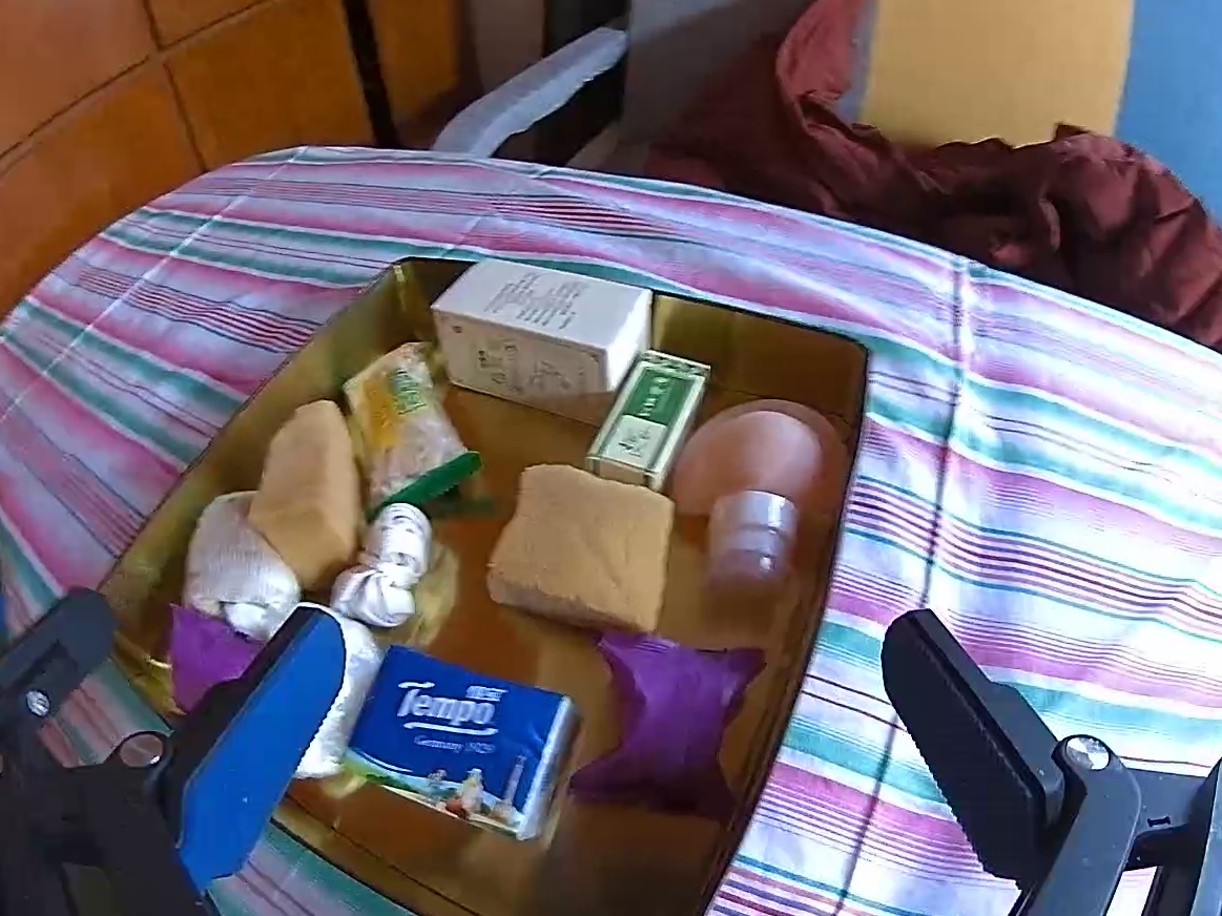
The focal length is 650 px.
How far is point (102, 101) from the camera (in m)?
0.57
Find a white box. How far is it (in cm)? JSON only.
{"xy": [544, 330], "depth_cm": 29.3}
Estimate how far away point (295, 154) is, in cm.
63.9
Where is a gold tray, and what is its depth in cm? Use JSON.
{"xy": [849, 445], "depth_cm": 25.3}
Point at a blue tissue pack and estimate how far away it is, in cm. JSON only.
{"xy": [465, 740], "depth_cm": 19.4}
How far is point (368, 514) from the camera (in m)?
0.28
